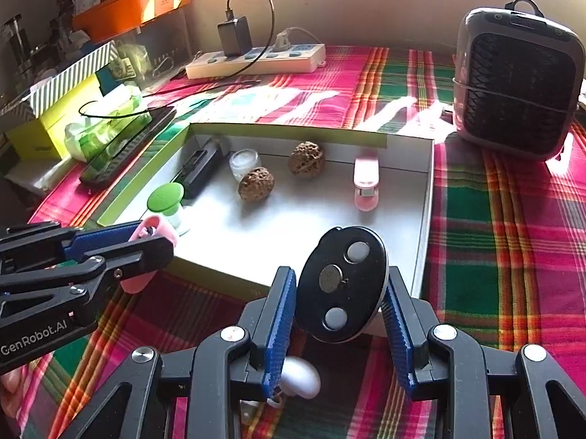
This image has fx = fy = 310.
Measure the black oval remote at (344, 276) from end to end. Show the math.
True span ≈ 4.6 cm
Endpoints: (321, 341), (363, 227)
Span in the image = sqrt((363 - 321)^2 + (341 - 227)^2) = 121 px
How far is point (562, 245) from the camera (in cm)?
18.3
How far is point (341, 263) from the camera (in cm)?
11.0
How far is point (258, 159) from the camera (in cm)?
25.9
